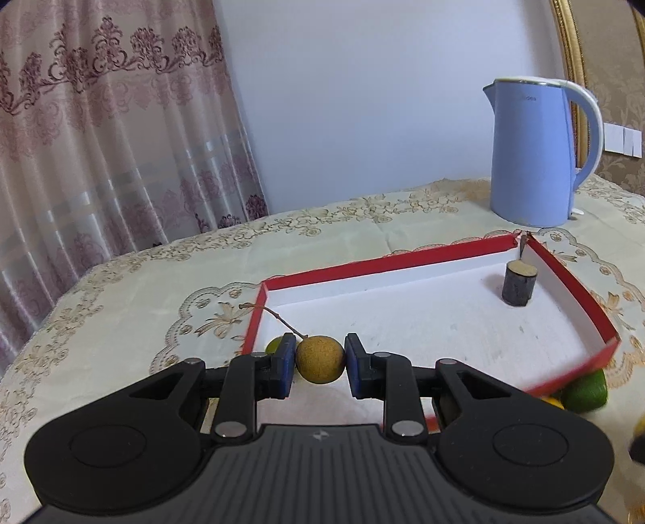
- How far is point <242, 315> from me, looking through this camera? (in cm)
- 34.0 cm or so.
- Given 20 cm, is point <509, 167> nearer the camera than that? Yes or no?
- No.
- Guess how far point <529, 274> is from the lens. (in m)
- I'd estimate 0.238 m.
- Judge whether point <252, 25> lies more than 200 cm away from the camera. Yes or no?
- No.
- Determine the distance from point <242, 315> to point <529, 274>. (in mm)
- They're about 310 mm apart.
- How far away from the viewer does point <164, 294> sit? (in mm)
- 417 mm, roughly.
